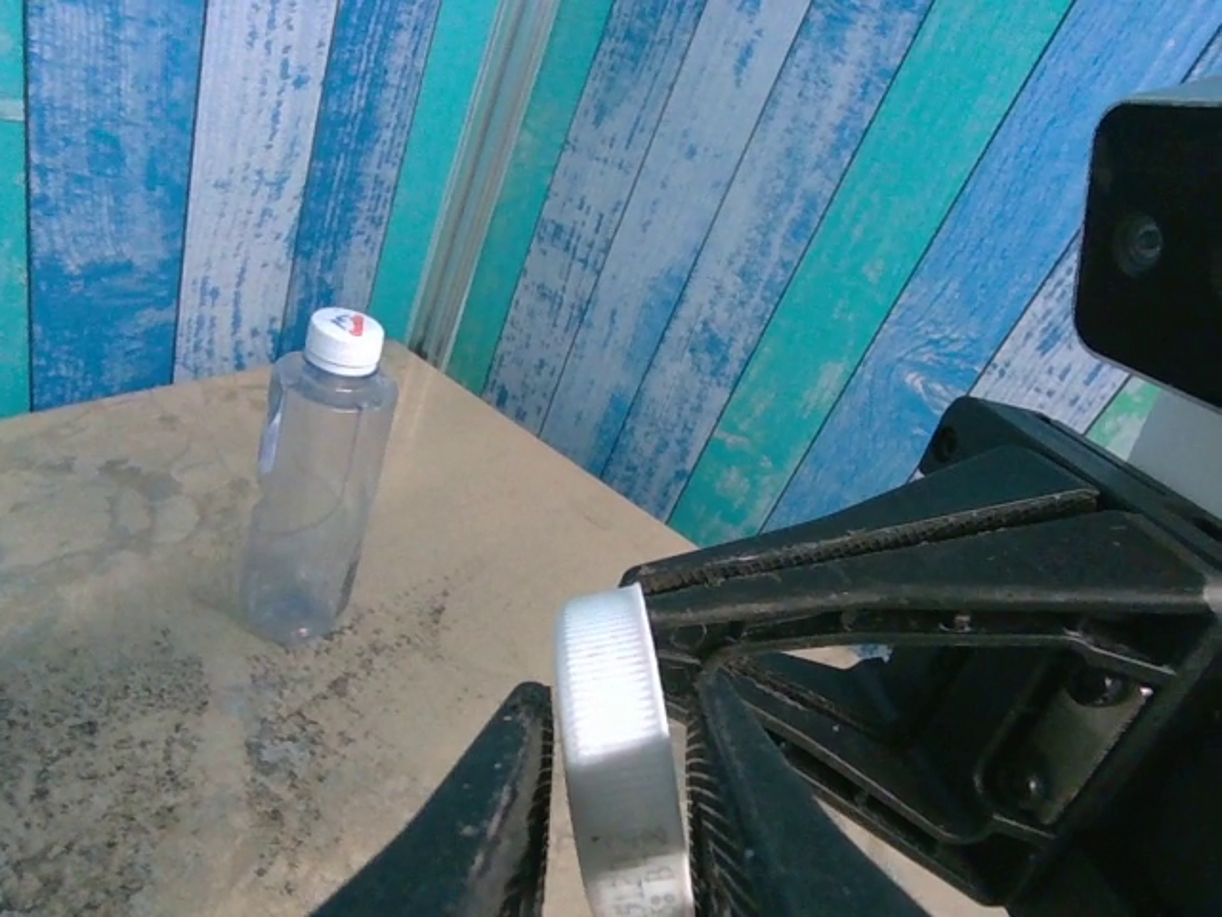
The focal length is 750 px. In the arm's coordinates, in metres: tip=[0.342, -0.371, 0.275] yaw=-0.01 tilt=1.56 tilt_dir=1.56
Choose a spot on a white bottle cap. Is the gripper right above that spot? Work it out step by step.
White bottle cap: at (621, 778)
Spot straight below the gripper: (619, 718)
Error right in the picture ~ -0.001 m
Error up in the picture ~ -0.012 m
Picture right, in the arm's axes = (cos(yaw), sin(yaw)) = (cos(-0.01), sin(-0.01)) = (1.000, -0.010)
Picture up, in the arm's axes = (-sin(yaw), cos(yaw)) = (0.010, 1.000)
Move = error right * picture right + error up * picture up = -0.001 * (1.000, -0.010) + (-0.012) * (0.010, 1.000) = (-0.001, -0.012) m
Goal = tip + move = (0.342, -0.371) + (-0.001, -0.012) = (0.341, -0.383) m
Length of the move = sqrt((-0.001)**2 + (-0.012)**2) = 0.012 m
Lined up (within 0.02 m)? 0.012 < 0.02, so yes
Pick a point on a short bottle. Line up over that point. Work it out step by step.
Short bottle: at (329, 396)
Spot straight below the gripper: (619, 718)
Error right in the picture ~ -0.100 m
Error up in the picture ~ 0.234 m
Picture right, in the arm's axes = (cos(yaw), sin(yaw)) = (cos(-0.01), sin(-0.01)) = (1.000, -0.010)
Picture up, in the arm's axes = (-sin(yaw), cos(yaw)) = (0.010, 1.000)
Move = error right * picture right + error up * picture up = -0.100 * (1.000, -0.010) + 0.234 * (0.010, 1.000) = (-0.098, 0.235) m
Goal = tip + move = (0.342, -0.371) + (-0.098, 0.235) = (0.244, -0.136) m
Length of the move = sqrt((-0.098)**2 + 0.235**2) = 0.255 m
Lined up to begin with (within 0.02 m)? 0.255 >= 0.02, so no
